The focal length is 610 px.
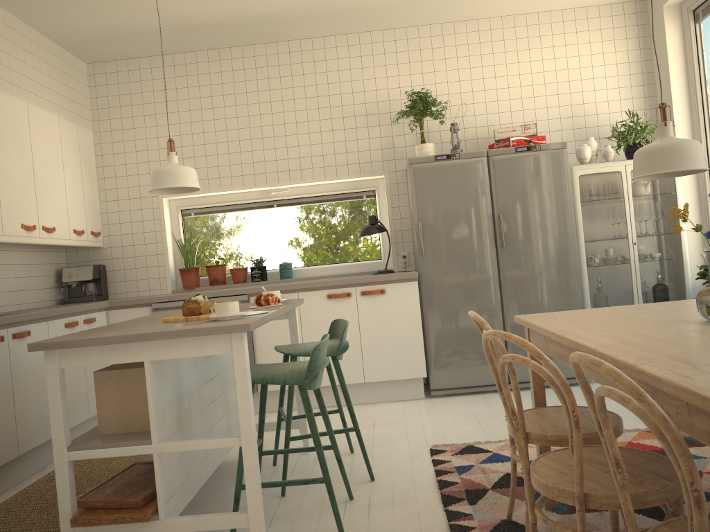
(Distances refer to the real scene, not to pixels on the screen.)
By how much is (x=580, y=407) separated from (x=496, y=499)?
56cm

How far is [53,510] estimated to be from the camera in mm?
2903

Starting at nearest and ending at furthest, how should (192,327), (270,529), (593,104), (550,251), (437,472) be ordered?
(192,327) → (270,529) → (437,472) → (550,251) → (593,104)

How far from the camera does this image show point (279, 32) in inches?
190

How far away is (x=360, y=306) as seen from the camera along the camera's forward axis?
14.6 feet

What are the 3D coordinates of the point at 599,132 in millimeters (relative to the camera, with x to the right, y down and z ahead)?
(1949, -1028, 4903)

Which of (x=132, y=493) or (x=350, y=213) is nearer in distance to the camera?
(x=132, y=493)

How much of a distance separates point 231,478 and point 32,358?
1.40 meters

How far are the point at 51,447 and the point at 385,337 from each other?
225 cm

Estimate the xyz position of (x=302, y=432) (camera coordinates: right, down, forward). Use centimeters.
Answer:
(-29, 95, 342)

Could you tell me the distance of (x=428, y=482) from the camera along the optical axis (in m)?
2.82

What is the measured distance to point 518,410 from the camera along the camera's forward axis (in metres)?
2.02

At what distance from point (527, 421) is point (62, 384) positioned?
167 cm

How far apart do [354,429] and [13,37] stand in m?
3.42

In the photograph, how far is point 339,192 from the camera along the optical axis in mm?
5165

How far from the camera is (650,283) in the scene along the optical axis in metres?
4.44

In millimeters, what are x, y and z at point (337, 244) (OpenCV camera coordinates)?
(-149, -146, 5180)

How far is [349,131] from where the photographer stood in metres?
4.99

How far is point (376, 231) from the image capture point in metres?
4.70

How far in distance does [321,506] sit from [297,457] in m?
0.74

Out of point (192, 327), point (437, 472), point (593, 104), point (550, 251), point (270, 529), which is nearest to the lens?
point (192, 327)

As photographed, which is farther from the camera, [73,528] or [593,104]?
[593,104]
